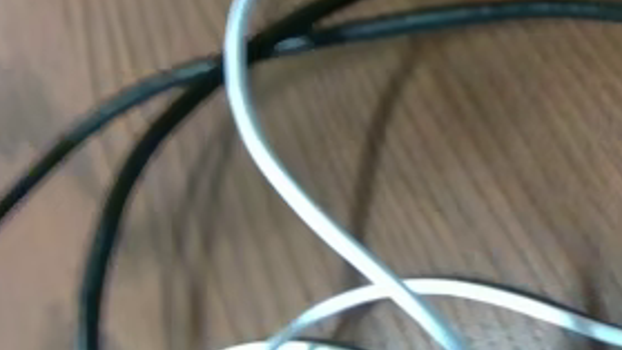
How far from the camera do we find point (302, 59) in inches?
7.48

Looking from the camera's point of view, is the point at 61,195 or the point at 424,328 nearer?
the point at 424,328

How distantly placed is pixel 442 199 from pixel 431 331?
2.8 cm

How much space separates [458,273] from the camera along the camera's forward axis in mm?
145

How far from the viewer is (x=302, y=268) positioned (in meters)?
0.170

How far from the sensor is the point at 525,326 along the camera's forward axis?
0.435 ft

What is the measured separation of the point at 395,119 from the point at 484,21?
0.030m

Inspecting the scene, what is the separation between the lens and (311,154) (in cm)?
17.8

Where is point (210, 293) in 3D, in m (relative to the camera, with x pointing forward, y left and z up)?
(0.185, 0.023, -0.029)

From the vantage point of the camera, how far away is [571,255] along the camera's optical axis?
13.1 centimetres

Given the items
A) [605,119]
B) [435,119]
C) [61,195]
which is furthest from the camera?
[61,195]

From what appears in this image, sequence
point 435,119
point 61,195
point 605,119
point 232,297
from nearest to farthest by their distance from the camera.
point 605,119 → point 435,119 → point 232,297 → point 61,195

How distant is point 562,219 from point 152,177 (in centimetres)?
12.0

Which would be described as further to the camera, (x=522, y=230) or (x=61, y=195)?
(x=61, y=195)

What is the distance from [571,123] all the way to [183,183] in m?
0.107

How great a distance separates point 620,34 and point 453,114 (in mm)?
39

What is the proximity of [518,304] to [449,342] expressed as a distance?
16 mm

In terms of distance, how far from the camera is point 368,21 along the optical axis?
0.176 m

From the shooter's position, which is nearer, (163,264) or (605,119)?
(605,119)

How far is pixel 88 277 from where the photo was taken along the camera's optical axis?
206mm

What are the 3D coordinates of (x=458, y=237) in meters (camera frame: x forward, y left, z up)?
(0.147, -0.031, -0.013)

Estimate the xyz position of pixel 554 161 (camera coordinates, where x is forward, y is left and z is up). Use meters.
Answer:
(0.139, -0.048, 0.003)

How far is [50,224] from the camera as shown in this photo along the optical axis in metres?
0.233
